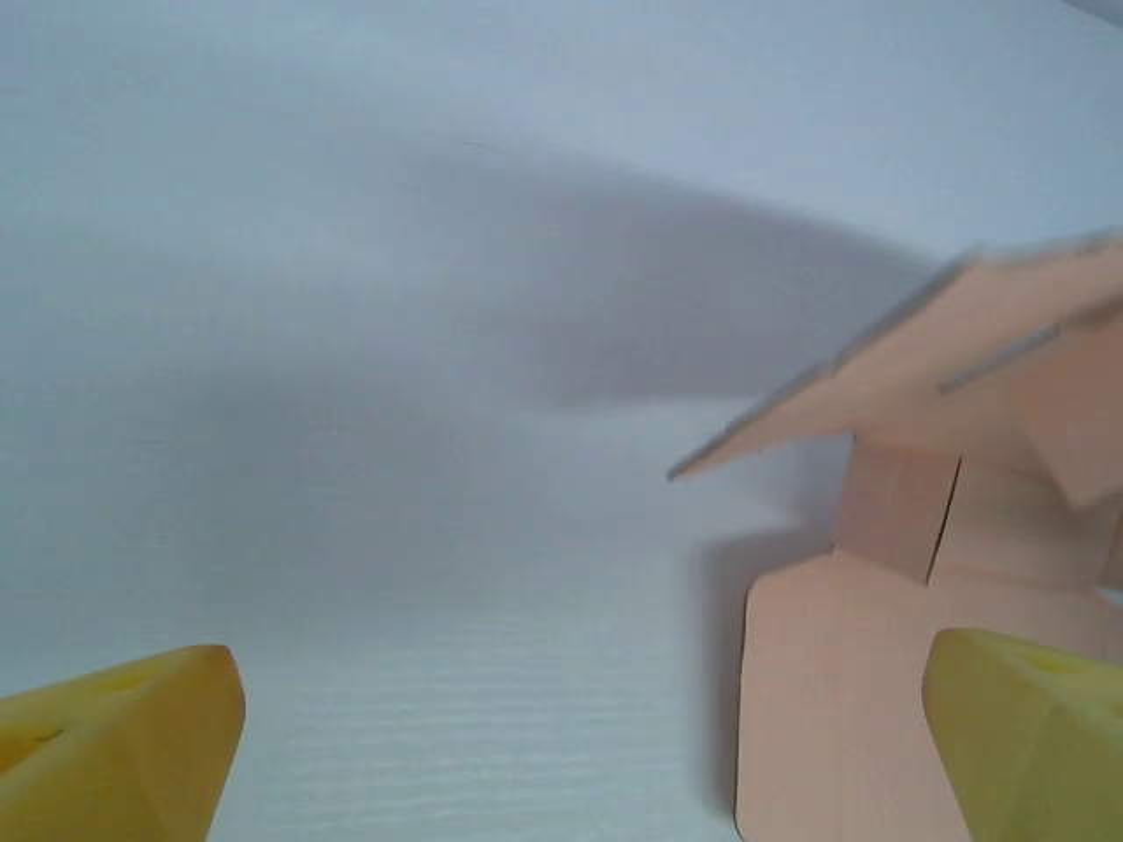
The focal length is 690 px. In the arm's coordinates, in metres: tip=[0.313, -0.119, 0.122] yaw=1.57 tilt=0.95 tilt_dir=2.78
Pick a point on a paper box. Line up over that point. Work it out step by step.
Paper box: pixel (844, 702)
Going straight down, the gripper lands at: (387, 693)
Gap right in the picture ≈ 0.161 m
Gap up in the picture ≈ -0.001 m
Picture right, in the arm's axes = (cos(yaw), sin(yaw)) = (cos(1.57), sin(1.57)) = (0.001, 1.000)
Picture up, in the arm's axes = (-sin(yaw), cos(yaw)) = (-1.000, 0.001)
Move = gap right × picture right + gap up × picture up = 0.161 × (0.001, 1.000) + (-0.001) × (-1.000, 0.001) = (0.001, 0.161) m
New position = tip + move = (0.313, -0.119) + (0.001, 0.161) = (0.314, 0.042) m
Distance to move = √(0.001² + 0.161²) = 0.161 m
Lined up to begin with (within 0.02 m)? 0.161 ≥ 0.02, so no
